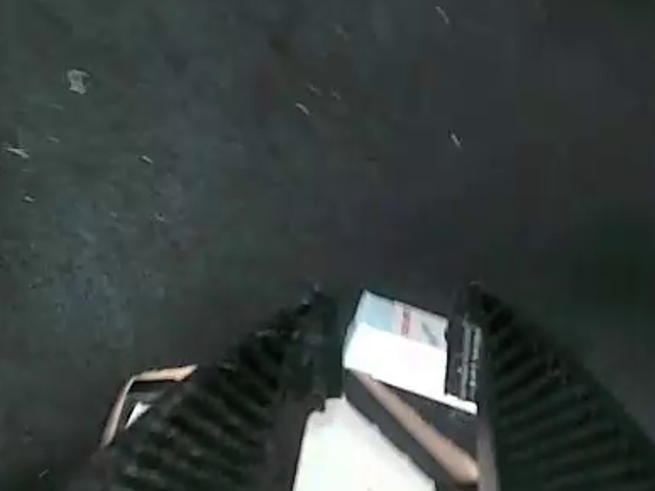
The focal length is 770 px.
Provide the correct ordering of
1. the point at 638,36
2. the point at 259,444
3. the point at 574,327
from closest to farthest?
the point at 259,444, the point at 638,36, the point at 574,327

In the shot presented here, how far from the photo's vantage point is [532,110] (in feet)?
0.58

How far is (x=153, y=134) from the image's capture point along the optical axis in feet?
0.64

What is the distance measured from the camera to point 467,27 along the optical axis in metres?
0.17

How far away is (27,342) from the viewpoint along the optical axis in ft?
0.79

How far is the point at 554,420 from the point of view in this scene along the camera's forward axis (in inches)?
3.85

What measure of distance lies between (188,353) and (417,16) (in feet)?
0.40

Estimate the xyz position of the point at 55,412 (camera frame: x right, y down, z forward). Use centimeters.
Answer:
(-8.5, 5.2, 25.5)

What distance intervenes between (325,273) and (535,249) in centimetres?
5.7

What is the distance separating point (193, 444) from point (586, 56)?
0.12m

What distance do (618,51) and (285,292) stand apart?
0.11m

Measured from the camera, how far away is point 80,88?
0.19m

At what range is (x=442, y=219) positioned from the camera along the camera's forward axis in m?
0.20

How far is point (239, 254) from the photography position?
213 millimetres

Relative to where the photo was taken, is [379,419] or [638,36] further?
[379,419]

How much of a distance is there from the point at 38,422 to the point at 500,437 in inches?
7.92

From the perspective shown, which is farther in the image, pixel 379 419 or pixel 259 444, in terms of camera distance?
pixel 379 419

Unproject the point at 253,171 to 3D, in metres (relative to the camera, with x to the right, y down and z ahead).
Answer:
(-0.019, -0.019, 0.198)

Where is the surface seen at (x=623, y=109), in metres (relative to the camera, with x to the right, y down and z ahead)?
(0.069, -0.032, 0.173)

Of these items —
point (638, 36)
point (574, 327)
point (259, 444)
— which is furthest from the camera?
point (574, 327)

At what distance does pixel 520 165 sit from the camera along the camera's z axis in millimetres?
185

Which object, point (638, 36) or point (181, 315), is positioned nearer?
point (638, 36)

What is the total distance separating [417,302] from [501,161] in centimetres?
4.8
